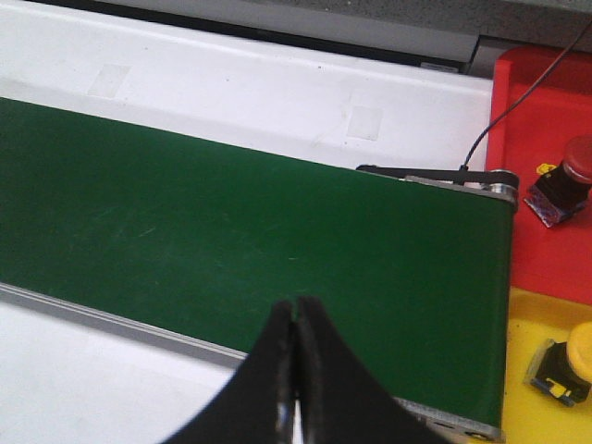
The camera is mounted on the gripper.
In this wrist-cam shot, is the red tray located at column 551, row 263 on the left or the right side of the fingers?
Right

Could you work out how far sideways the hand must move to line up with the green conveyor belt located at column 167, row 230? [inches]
3.6 inches left

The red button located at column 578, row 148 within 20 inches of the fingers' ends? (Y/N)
Y

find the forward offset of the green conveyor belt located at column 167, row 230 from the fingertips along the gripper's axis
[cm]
19.5 centimetres

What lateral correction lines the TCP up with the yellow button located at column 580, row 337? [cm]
16.4 centimetres right

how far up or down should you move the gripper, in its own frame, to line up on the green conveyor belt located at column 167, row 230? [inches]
2.1 inches down

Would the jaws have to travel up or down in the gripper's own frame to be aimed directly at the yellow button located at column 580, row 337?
Down

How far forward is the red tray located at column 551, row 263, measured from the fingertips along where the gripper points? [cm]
23.5 centimetres

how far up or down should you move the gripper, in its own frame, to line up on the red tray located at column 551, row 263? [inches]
3.8 inches down

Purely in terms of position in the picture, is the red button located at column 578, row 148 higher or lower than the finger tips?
Higher

